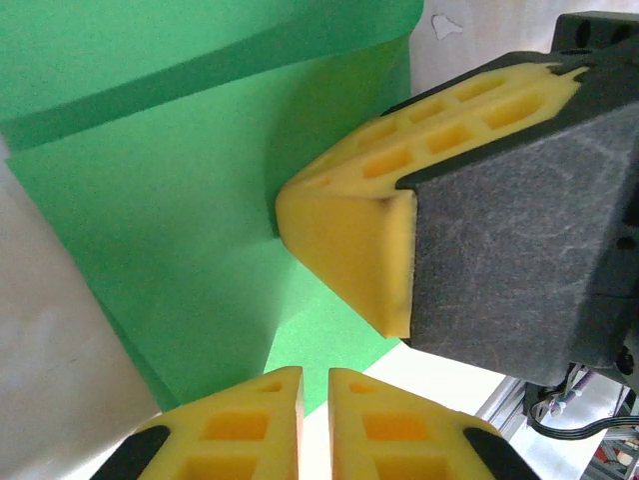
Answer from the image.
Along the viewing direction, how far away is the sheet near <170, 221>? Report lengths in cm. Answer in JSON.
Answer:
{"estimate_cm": 8.1}
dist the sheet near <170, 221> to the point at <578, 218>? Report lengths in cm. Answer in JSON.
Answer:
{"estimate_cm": 7.5}
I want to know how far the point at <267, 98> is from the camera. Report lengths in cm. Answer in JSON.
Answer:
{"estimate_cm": 8.7}
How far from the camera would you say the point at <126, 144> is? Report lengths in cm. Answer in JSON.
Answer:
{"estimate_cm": 7.1}
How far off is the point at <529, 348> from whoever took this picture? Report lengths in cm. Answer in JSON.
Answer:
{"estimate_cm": 7.8}
